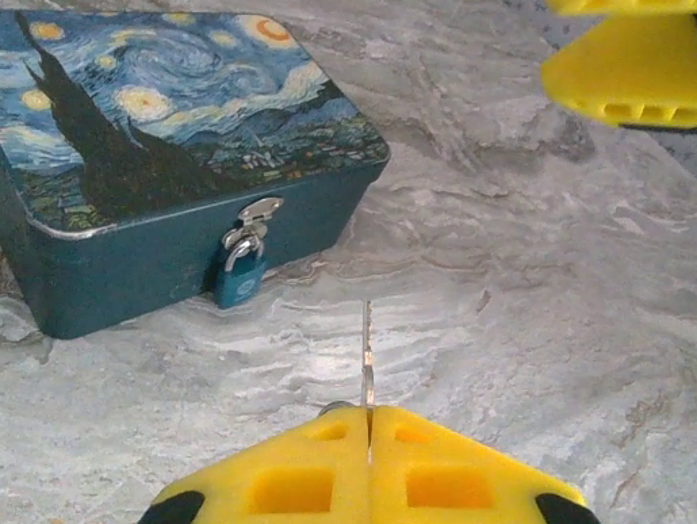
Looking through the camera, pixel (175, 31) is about 0.27 metres away.
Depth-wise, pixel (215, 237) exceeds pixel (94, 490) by 0.03 metres.
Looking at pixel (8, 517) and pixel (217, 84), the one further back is pixel (217, 84).
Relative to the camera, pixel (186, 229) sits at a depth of 0.21 metres.
